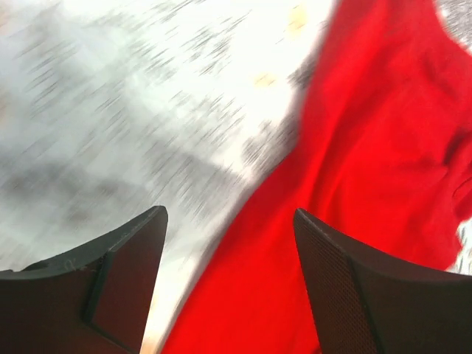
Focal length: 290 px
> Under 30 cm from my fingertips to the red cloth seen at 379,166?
yes
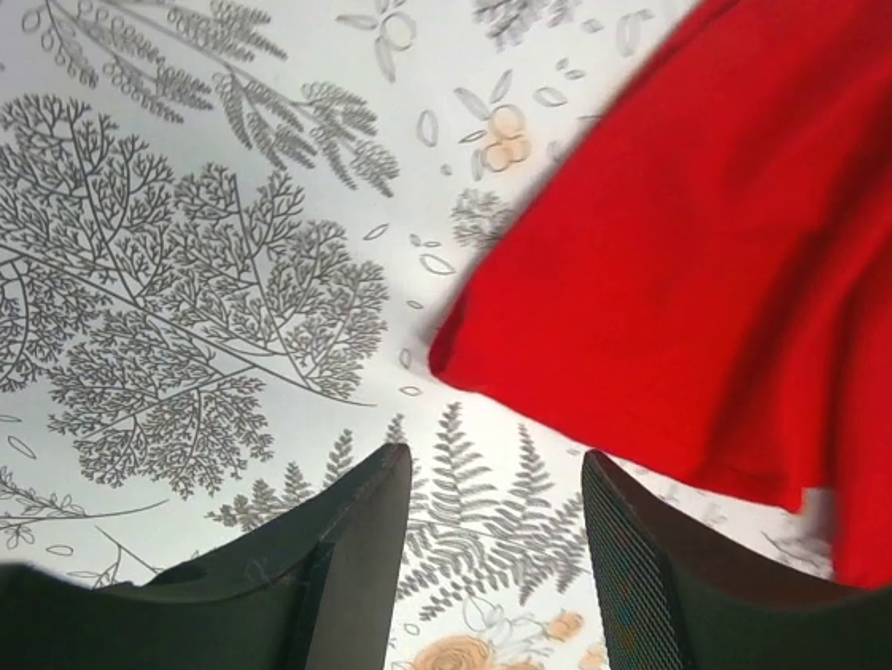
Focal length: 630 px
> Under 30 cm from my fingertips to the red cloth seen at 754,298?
yes
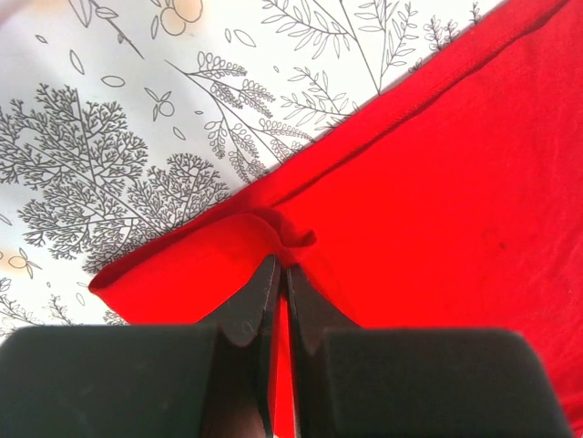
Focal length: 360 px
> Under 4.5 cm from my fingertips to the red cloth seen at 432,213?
no
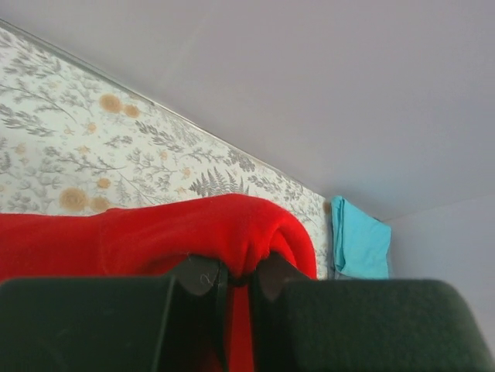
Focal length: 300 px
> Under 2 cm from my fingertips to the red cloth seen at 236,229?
no
